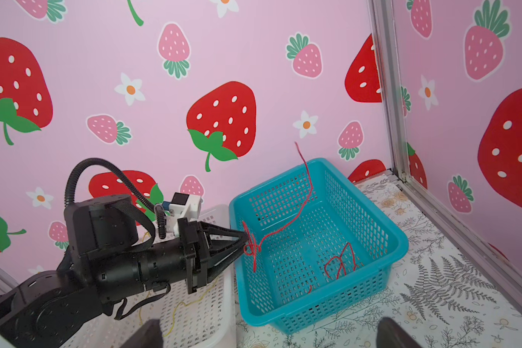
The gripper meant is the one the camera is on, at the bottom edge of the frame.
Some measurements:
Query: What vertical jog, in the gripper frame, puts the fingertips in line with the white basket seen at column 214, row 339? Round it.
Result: 0.25 meters down
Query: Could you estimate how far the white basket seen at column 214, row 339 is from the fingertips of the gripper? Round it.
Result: 0.31 meters
